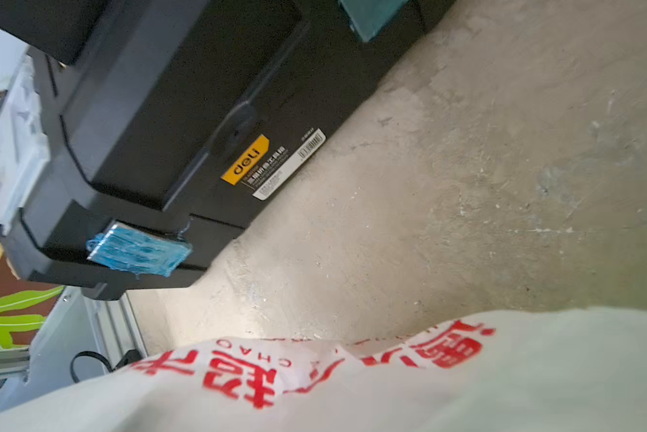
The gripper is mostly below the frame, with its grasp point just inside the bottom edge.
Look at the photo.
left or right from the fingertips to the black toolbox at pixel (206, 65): left
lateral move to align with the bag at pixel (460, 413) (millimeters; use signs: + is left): -56
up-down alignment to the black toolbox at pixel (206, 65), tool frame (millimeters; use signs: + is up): 88
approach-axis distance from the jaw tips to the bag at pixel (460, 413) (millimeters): 12
